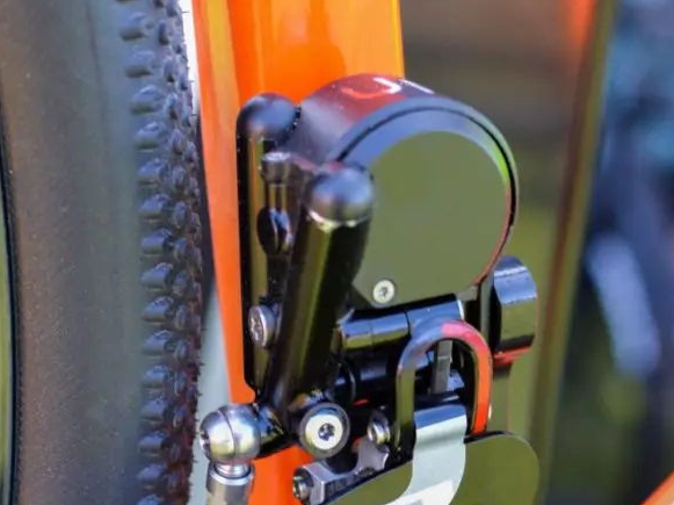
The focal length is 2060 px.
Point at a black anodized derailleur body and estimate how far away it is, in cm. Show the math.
Position in the image: (370, 245)
Edge pixels: (305, 444), (407, 83)
Size in the image = sqrt((407 - 305)^2 + (444 - 83)^2) = 375 px
Physical size ≈ 6.4 cm
Distance from the camera = focal length * physical size / size in the image = 2060 * 6.4 / 375 = 35.2 cm
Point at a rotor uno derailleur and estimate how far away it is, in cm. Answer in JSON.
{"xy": [343, 390], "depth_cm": 36.0}
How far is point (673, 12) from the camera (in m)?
0.50
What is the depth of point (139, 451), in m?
0.39
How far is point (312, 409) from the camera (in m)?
0.36
